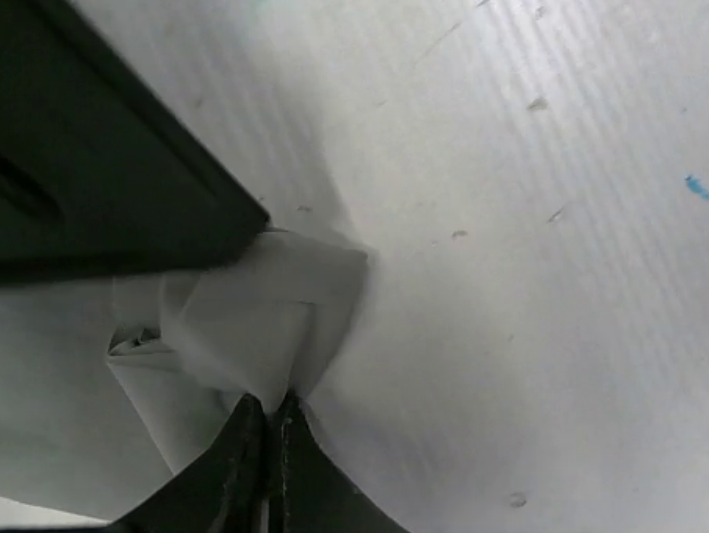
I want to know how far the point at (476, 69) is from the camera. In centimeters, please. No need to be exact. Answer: 14 cm
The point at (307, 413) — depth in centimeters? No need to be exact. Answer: 15 cm
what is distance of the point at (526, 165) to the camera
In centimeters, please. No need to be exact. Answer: 14 cm
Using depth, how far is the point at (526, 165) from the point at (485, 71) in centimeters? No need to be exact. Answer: 2 cm
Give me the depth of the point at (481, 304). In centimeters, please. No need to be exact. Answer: 14 cm
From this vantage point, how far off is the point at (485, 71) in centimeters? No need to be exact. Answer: 14 cm
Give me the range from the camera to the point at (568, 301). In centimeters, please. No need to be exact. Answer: 14 cm
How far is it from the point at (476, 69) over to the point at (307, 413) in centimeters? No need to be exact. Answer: 9 cm
